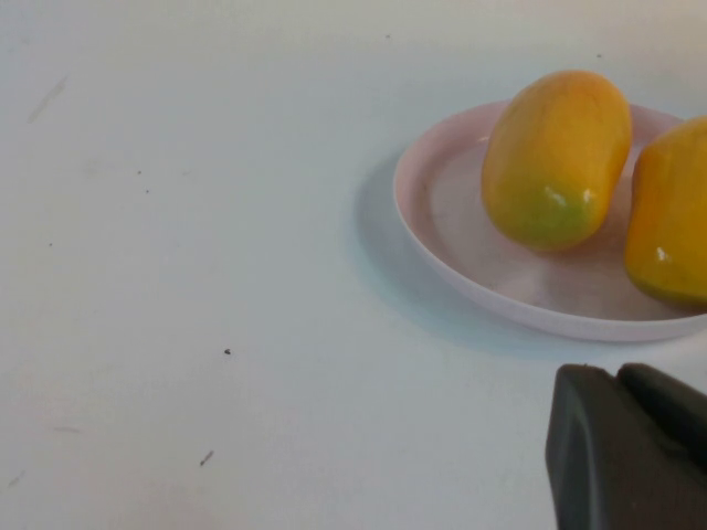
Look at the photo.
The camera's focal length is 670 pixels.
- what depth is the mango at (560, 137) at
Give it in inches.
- About 11.4 inches.
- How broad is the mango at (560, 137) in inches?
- About 2.5 inches.
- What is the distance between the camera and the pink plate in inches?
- About 12.0 inches.
